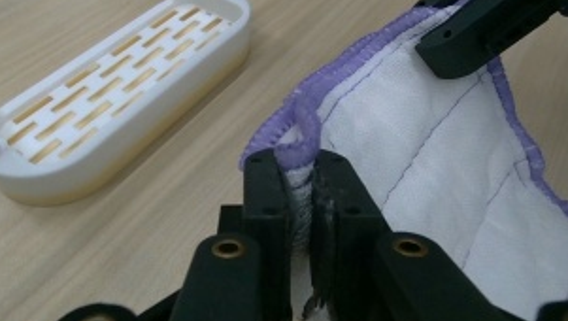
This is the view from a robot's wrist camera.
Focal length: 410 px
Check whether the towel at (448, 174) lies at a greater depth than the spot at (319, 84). yes
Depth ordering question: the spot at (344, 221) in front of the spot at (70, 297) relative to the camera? yes
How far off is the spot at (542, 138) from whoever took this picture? 228 mm
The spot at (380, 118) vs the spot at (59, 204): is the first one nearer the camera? yes
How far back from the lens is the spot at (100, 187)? 188 mm
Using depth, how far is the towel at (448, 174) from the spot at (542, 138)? 104 mm
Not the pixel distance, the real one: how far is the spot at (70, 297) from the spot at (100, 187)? 51 mm
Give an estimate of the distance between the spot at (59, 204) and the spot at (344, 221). 156 mm
